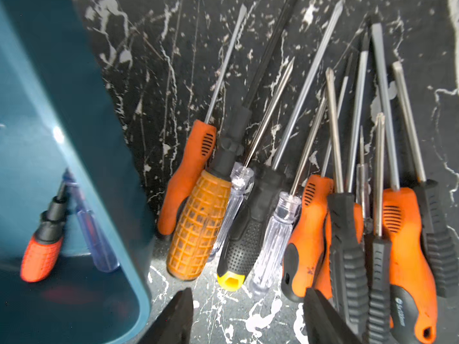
Which side of the orange-and-black handle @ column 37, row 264 would you tap to send it away from the middle of the picture, right or left?
right

Does hugging the right side of the frame give less or more clearance from the orange-and-black handle than hugging the left side?
more

